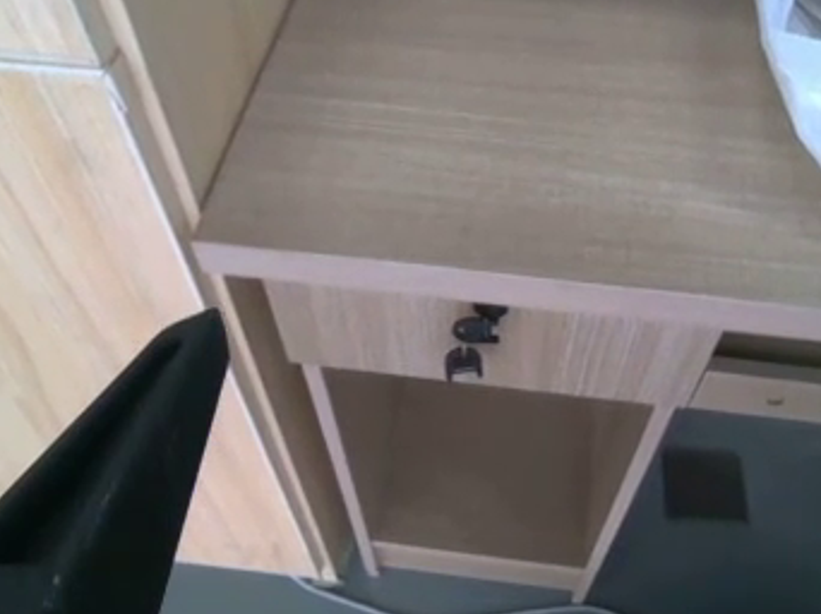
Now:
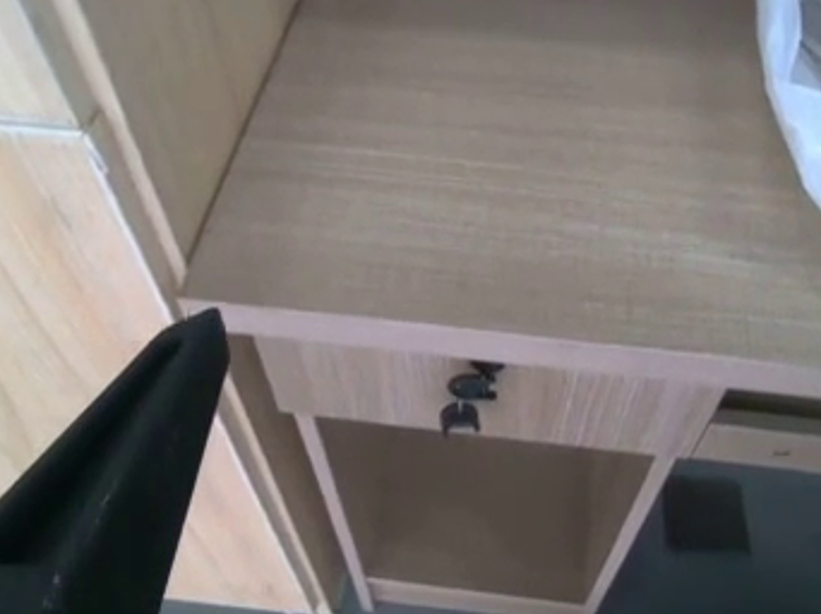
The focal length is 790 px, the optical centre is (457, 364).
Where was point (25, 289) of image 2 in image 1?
[45, 233]
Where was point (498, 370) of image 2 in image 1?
[500, 314]
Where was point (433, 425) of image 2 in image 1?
[437, 374]
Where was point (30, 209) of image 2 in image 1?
[51, 151]
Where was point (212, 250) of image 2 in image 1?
[225, 196]
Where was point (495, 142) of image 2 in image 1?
[499, 97]
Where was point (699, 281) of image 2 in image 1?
[696, 227]
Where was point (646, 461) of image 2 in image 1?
[645, 412]
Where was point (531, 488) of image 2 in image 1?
[533, 455]
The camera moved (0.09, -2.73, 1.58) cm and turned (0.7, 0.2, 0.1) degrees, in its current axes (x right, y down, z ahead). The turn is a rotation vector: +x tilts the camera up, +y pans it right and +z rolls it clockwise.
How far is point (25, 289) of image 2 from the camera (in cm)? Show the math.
Same point in image 1: (45, 233)
Lens distortion: small
Without the rotation = (45, 233) rotated by (-0.7, -0.2, -0.1) degrees = (42, 243)
Disparity in y = 243 - 289 = -46 px
Pixels from centre = 243 - 364 = -121 px
Depth = (focal length * move down - pixels from centre * move ahead) / disparity = (790 * (-2.73) - (-121) * 1.58) / (-46) = (-2156.7 - (-191.18)) / (-46) = -1965.52 / (-46) = 42.7 cm
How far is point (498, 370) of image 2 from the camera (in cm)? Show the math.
Same point in image 1: (500, 314)
Lens distortion: small
Without the rotation = (500, 314) rotated by (-0.7, -0.2, -0.1) degrees = (497, 324)
Disparity in y = 324 - 370 = -46 px
Pixels from centre = 324 - 364 = -40 px
Depth = (focal length * move down - pixels from centre * move ahead) / disparity = (790 * (-2.73) - (-40) * 1.58) / (-46) = (-2156.7 - (-63.2)) / (-46) = -2093.5 / (-46) = 45.5 cm
